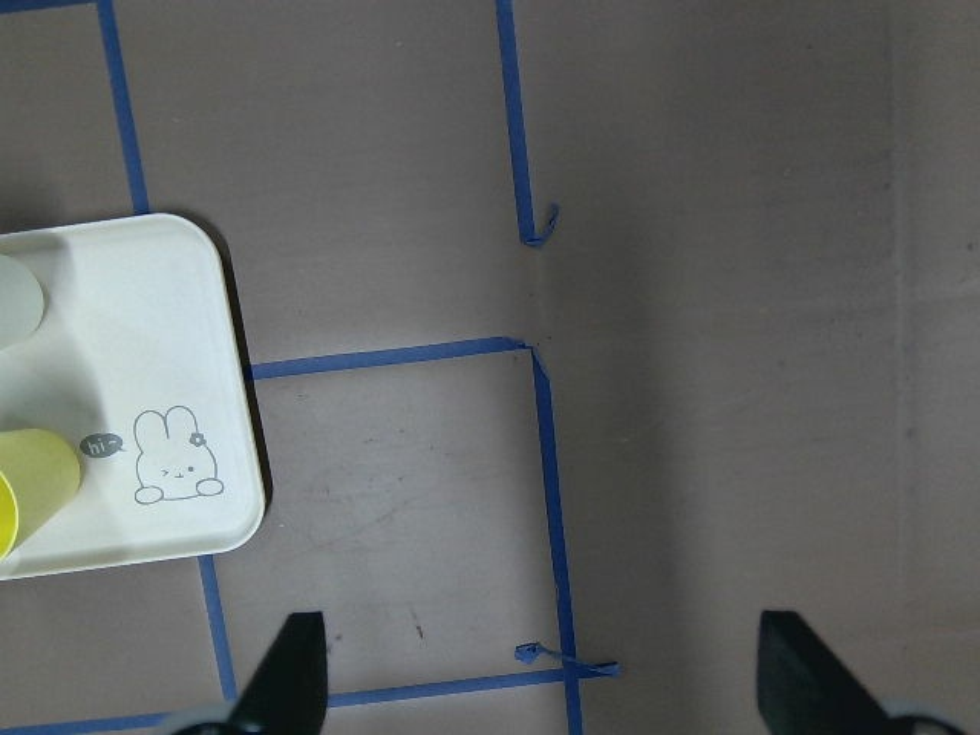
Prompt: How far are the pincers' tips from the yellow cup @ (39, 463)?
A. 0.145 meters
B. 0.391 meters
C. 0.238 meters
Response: B

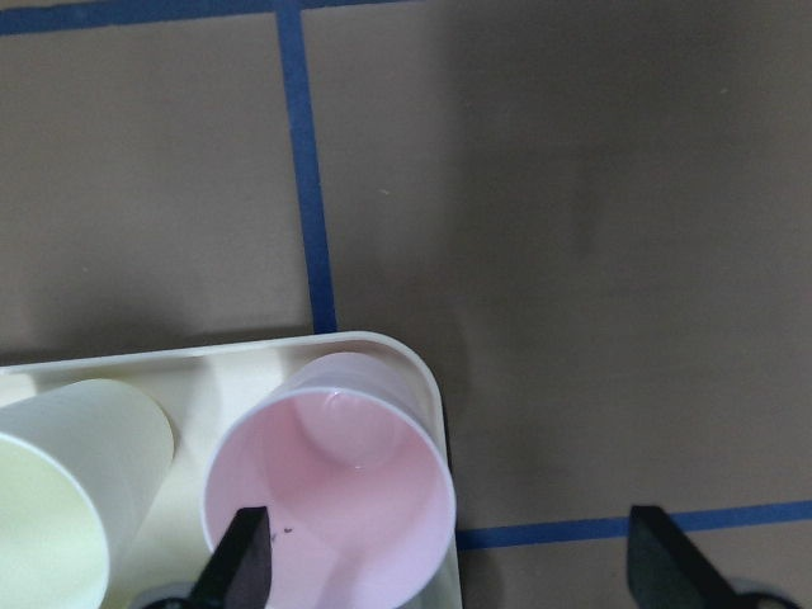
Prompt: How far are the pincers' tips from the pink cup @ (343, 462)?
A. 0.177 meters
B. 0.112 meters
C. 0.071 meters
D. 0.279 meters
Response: B

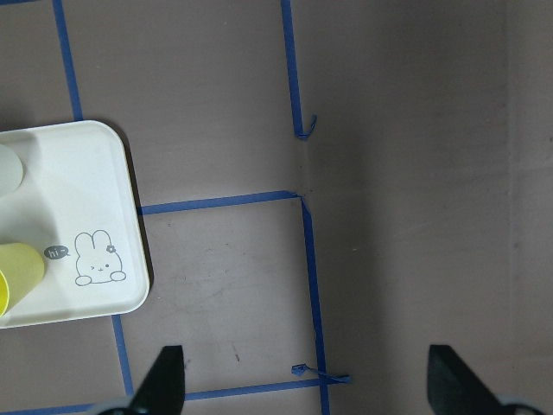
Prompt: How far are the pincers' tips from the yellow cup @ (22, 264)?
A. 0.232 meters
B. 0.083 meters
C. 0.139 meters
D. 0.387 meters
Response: D

